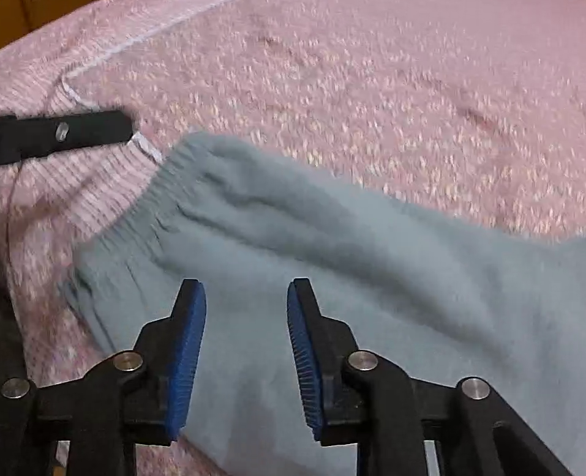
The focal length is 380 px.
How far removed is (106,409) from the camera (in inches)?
2.41

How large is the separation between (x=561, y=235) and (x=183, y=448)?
289 millimetres

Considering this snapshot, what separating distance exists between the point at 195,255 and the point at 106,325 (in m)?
0.066

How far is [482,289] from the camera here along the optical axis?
201 millimetres

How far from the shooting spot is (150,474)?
0.151 m

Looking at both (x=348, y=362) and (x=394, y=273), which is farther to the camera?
(x=394, y=273)

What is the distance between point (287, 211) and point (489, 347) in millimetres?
143

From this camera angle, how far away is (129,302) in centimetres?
19.7

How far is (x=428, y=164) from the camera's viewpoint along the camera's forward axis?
10.96 inches

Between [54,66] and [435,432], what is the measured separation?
1.657ft

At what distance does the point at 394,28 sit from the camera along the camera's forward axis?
0.431 m

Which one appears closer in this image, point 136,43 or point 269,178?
point 269,178

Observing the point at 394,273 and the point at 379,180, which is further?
the point at 379,180

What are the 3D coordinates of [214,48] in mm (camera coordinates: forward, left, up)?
(385, 87, 214)

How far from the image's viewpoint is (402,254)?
0.206 metres

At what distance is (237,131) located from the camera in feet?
0.972

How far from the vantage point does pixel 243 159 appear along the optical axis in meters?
0.241

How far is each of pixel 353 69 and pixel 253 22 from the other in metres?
0.168

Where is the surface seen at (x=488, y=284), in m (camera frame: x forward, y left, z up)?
(0.203, -0.116, -0.030)

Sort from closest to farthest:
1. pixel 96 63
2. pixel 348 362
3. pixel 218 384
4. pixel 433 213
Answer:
pixel 348 362 < pixel 218 384 < pixel 433 213 < pixel 96 63

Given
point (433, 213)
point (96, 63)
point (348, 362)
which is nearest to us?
point (348, 362)

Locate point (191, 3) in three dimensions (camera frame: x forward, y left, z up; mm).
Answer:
(475, 146, 349)

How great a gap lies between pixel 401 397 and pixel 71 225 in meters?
0.246
